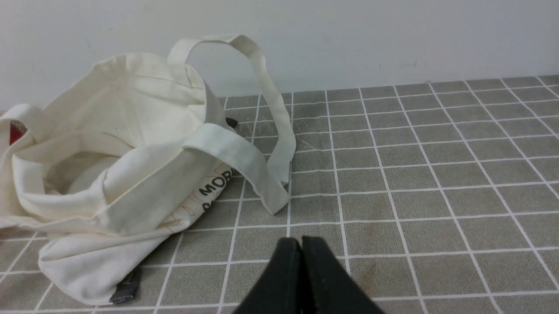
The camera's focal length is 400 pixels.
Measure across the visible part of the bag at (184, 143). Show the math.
Physical size ≈ 30.0 cm
Edge pixels: (22, 228), (280, 94)
Size in pixels = √((280 - 22)² + (228 - 94)²) = 291 px
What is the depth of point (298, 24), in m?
0.534
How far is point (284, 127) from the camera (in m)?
0.489
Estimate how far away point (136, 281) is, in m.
0.322
